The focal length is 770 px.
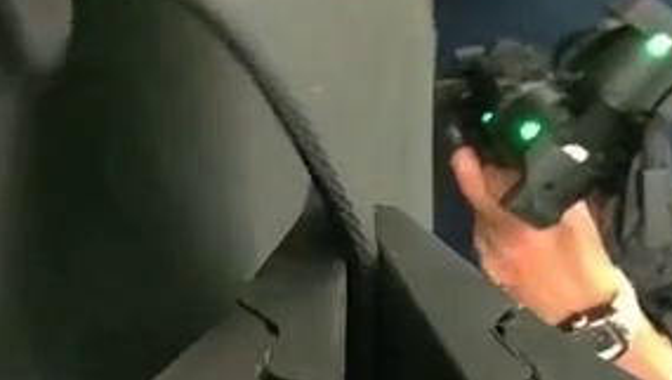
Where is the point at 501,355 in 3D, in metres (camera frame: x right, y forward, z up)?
(0.014, 0.068, -0.014)

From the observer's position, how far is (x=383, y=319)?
3.52 inches

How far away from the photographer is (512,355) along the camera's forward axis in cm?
6.8

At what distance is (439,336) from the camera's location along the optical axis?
7.1 cm

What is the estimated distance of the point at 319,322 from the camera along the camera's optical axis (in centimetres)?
7.3

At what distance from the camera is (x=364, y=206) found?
10.0 cm

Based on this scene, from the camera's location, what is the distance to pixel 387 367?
9.0 cm

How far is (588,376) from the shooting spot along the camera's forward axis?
0.213 feet

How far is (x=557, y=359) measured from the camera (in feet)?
0.22

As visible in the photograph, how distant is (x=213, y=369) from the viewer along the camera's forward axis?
6.4 centimetres
